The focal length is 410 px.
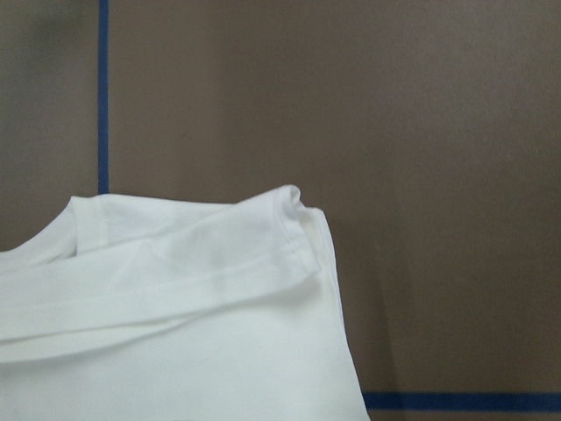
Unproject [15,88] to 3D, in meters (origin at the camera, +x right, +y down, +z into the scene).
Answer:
(-0.245, -0.111, 0.371)

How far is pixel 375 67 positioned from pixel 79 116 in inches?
9.60

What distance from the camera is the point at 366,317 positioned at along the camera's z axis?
24.2cm

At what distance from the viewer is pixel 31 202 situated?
34.5 centimetres

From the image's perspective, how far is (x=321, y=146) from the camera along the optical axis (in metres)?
0.267

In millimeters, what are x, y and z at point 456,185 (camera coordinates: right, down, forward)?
(102, -14, 237)

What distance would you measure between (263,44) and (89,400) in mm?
288

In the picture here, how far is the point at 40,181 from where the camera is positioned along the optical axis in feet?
1.130

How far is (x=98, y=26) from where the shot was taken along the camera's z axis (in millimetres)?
348

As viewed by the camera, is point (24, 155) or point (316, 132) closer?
point (316, 132)

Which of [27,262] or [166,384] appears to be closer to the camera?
[166,384]

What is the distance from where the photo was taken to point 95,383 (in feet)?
0.972

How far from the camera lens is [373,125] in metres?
0.258

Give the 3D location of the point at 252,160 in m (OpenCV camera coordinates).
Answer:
(-0.020, -0.034, 0.282)

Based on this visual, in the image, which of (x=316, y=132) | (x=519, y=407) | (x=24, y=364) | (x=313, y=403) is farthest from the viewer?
(x=24, y=364)

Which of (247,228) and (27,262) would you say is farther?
(27,262)

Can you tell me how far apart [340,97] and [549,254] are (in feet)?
0.499

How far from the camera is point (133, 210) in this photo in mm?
307

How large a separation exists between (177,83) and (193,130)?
4.2 cm

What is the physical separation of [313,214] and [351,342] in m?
0.081

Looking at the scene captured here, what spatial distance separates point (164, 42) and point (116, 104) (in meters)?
0.063

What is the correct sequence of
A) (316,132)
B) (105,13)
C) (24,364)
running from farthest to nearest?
(105,13), (24,364), (316,132)

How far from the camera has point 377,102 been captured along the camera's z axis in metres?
0.259
